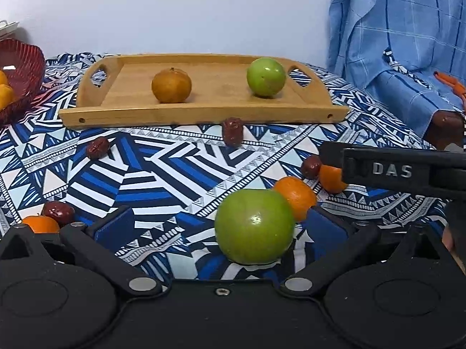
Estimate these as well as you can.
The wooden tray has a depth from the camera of 0.301 m.
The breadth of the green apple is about 0.058 m.
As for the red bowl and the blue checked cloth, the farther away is the blue checked cloth.
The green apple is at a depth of 0.359 m.
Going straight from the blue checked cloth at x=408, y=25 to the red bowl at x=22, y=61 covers 1.004 m.
